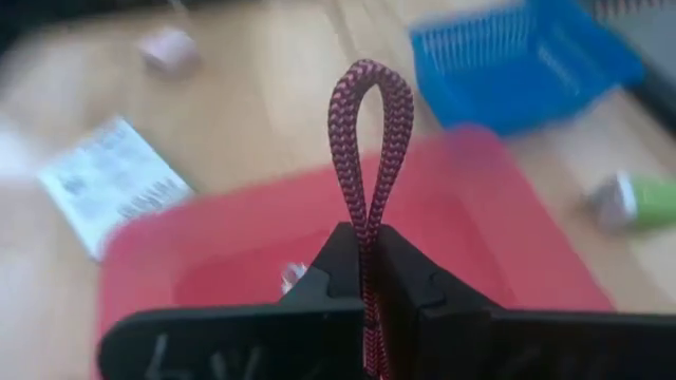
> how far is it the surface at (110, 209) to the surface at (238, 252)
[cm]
Looks like 11.0 cm.
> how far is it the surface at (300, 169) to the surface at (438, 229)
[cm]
Looks like 12.5 cm.
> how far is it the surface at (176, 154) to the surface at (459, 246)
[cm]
Looks like 25.7 cm.
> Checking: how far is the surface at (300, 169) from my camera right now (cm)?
Approximately 29.8 cm.
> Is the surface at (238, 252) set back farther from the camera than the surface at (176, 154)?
nope
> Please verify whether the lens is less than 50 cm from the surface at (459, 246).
yep
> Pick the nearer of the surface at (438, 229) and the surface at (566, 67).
The surface at (438, 229) is closest.
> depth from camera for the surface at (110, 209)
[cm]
The camera is 27.1 cm from the surface at (110, 209).
